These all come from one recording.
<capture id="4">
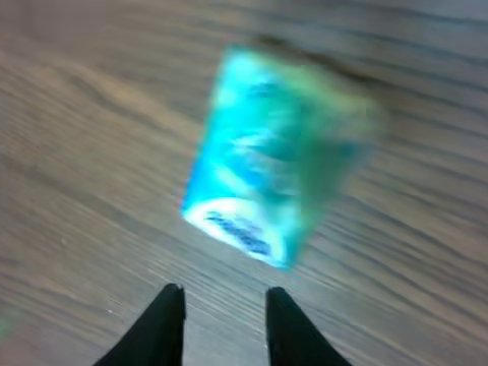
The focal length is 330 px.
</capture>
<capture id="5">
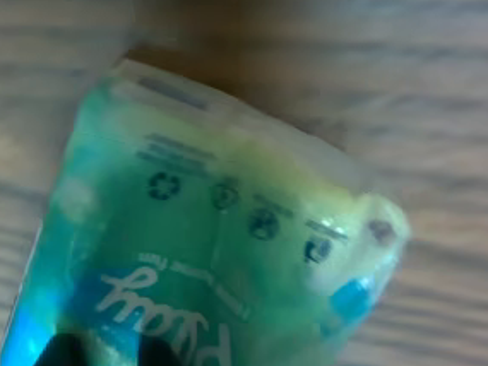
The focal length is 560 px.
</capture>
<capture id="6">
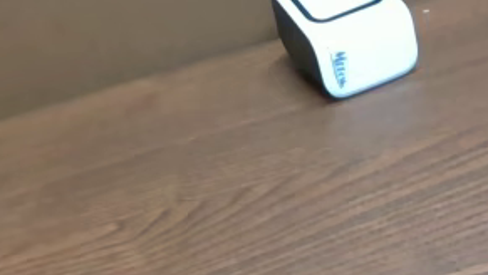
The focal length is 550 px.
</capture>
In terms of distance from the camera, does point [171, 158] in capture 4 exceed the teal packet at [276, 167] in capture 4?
Yes
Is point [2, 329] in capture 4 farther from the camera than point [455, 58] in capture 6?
No
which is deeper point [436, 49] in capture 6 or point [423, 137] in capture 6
Point [436, 49] in capture 6
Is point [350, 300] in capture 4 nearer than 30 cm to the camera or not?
Yes
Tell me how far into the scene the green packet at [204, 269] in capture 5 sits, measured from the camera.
8.9 cm
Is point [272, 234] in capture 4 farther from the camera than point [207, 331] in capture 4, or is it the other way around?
Point [207, 331] in capture 4
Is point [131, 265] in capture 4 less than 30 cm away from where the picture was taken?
Yes
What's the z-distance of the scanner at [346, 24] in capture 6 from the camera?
45.9 cm
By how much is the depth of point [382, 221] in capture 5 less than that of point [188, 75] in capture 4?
3.4 cm
